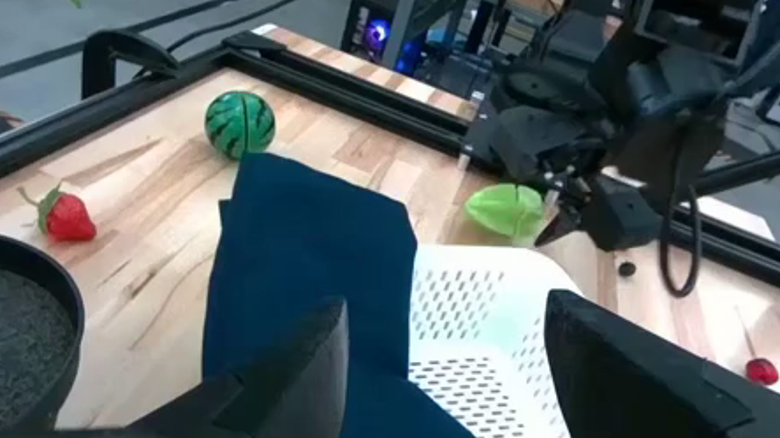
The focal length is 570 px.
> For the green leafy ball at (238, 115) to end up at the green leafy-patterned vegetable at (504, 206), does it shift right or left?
right
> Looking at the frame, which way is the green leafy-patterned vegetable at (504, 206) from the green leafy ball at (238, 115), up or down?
down
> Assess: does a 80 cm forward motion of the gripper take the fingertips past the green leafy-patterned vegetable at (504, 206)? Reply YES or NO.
YES
